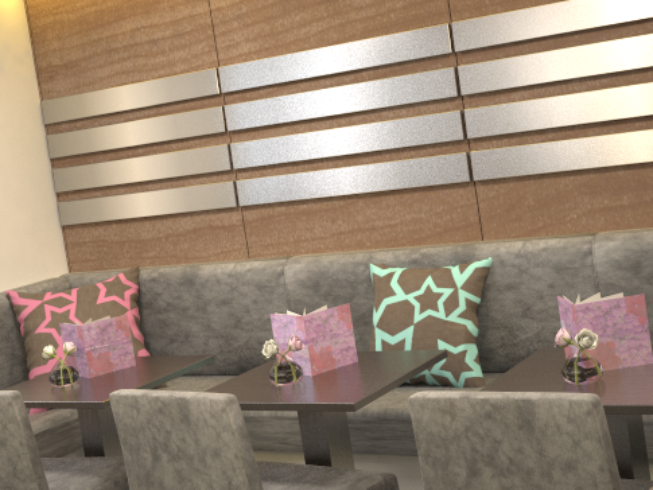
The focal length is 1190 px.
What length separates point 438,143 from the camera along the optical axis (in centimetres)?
381

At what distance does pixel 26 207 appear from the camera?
454 cm

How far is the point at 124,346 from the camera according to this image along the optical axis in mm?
3553

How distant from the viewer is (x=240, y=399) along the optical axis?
2.94m

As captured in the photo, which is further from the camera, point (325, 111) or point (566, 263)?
point (325, 111)

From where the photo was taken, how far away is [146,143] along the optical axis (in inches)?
173

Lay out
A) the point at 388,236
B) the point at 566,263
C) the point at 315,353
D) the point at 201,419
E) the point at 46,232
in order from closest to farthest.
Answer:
the point at 201,419 → the point at 315,353 → the point at 566,263 → the point at 388,236 → the point at 46,232

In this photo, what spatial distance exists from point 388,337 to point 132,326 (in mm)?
1012

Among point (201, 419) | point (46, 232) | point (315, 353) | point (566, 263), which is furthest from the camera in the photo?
point (46, 232)

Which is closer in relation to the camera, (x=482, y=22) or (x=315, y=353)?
(x=315, y=353)

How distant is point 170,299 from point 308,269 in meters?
0.60

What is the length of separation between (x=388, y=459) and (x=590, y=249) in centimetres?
85

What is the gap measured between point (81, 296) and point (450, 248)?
4.42 ft

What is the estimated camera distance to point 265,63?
4.07m

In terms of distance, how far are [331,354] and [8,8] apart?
7.31 feet

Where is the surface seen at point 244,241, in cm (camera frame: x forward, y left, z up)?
(426, 30, 1)

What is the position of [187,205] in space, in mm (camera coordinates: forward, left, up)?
(4339, 509, 146)

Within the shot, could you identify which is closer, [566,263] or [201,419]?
[201,419]

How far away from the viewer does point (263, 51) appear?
4.08 m

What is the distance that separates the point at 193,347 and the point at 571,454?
2.27 m

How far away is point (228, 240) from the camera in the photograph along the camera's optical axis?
4.30 metres

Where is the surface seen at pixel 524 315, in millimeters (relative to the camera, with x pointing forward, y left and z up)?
(3574, -583, -207)

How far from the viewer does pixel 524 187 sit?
3694 mm
